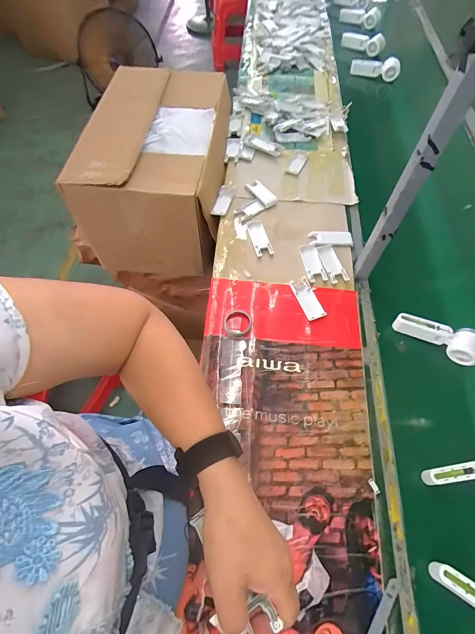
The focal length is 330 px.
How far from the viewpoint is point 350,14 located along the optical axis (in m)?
1.481

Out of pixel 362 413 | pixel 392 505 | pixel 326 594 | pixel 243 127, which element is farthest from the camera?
pixel 243 127

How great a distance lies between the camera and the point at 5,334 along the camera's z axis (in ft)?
0.665

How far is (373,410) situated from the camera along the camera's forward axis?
61.5cm

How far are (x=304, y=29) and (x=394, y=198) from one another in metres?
1.179

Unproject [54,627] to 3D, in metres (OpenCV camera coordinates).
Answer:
(-0.100, 0.169, 0.180)

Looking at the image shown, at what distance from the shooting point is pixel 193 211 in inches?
32.32

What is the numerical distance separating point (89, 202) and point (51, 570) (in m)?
0.786

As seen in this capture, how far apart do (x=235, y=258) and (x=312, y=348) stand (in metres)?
0.275

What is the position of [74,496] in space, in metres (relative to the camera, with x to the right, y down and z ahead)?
(-0.101, 0.111, 0.204)

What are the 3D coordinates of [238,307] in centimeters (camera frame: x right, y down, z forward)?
(0.1, -2.0, 71.1)

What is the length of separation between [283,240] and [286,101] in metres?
0.586

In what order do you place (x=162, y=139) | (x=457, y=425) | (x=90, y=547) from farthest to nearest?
(x=162, y=139) > (x=457, y=425) > (x=90, y=547)

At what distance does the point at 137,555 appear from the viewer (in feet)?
1.073

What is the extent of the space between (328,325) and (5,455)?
1.984ft

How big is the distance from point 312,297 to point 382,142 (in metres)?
1.033

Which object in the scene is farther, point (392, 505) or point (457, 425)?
point (457, 425)

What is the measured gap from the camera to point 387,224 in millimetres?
619

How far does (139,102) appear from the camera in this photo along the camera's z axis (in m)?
0.854

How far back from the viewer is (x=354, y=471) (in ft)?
1.836

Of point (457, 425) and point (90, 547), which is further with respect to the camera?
point (457, 425)

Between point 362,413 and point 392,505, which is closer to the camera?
point 392,505

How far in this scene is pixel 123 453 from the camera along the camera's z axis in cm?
41.4
